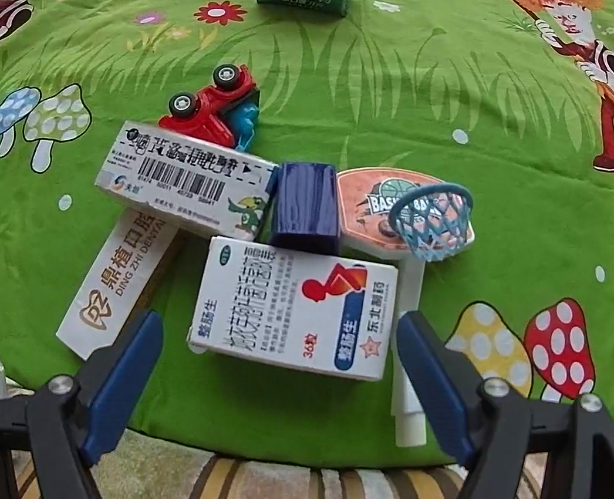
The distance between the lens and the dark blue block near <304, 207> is 12.3 cm.
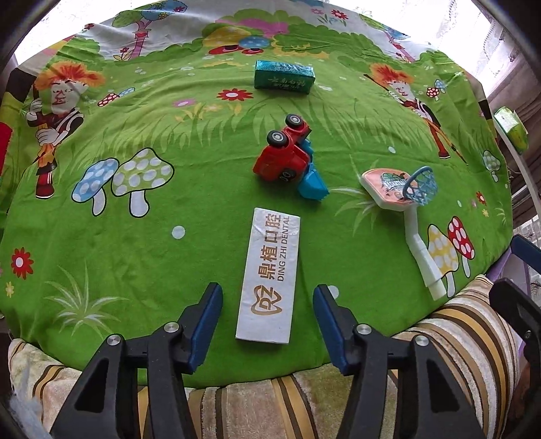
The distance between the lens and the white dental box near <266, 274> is 11.6 cm.
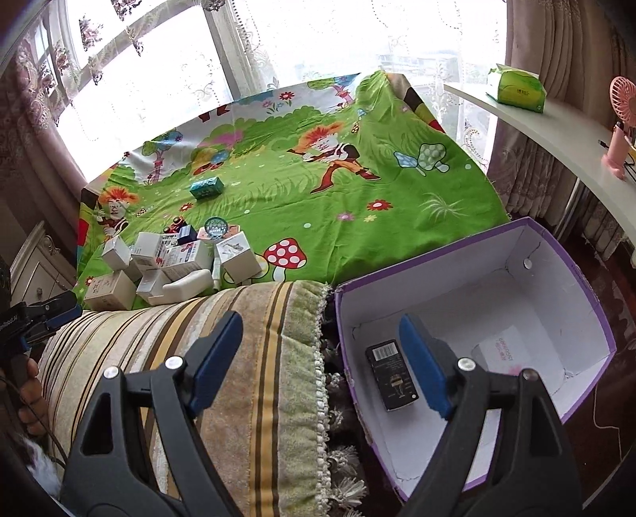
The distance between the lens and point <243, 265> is 28.5 cm.
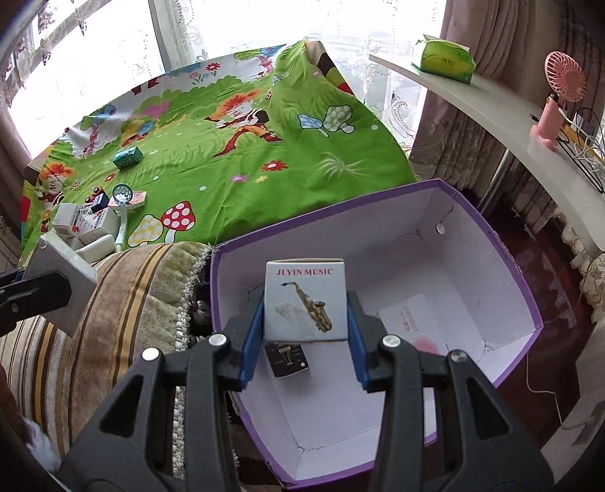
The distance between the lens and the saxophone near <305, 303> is 10.6 cm.
